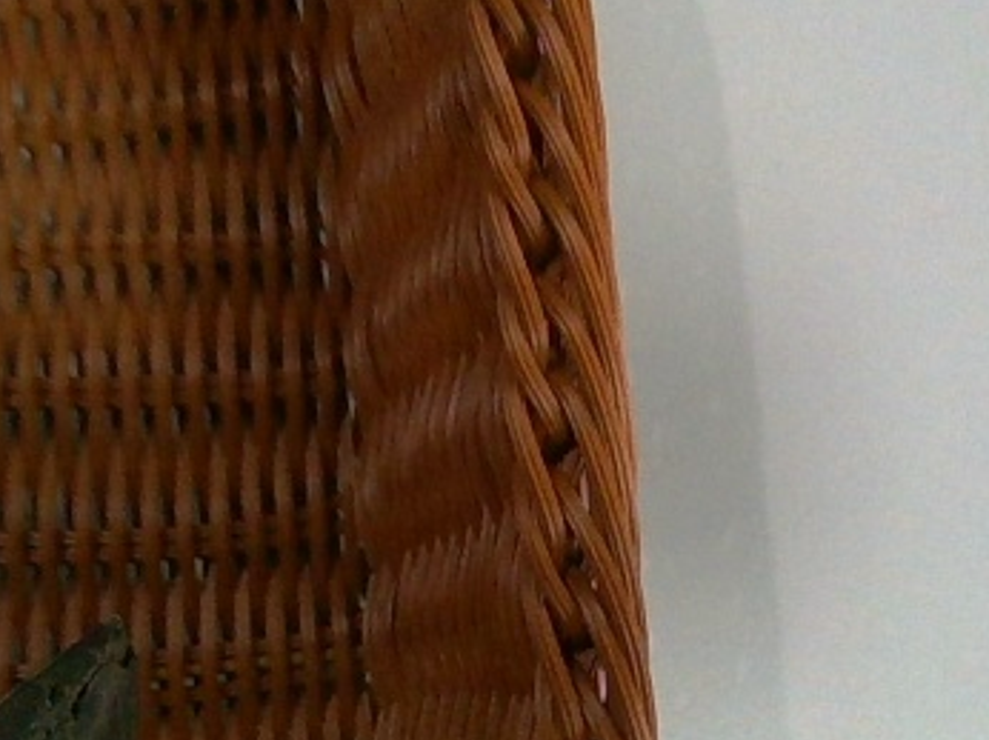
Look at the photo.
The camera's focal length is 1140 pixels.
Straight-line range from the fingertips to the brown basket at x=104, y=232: 114 millimetres.
